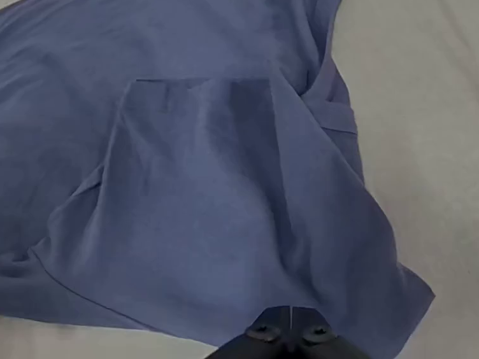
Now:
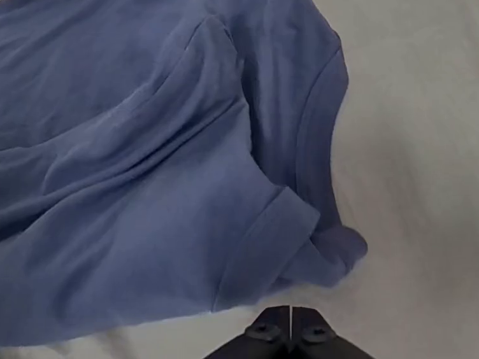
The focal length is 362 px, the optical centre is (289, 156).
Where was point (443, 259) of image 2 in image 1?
[410, 66]
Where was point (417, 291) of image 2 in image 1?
[396, 80]
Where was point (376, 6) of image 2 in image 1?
out of view
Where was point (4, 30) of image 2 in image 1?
out of view
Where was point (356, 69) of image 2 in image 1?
out of view
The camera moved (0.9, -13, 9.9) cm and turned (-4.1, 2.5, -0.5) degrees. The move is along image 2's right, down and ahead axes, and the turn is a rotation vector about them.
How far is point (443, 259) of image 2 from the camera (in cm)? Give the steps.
In image 1: (410, 66)
Lens distortion: too large to triangulate
Depth ≈ 15.0 cm
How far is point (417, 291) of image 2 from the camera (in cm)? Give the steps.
In image 1: (396, 80)
Lens distortion: too large to triangulate
Depth ≈ 14.5 cm
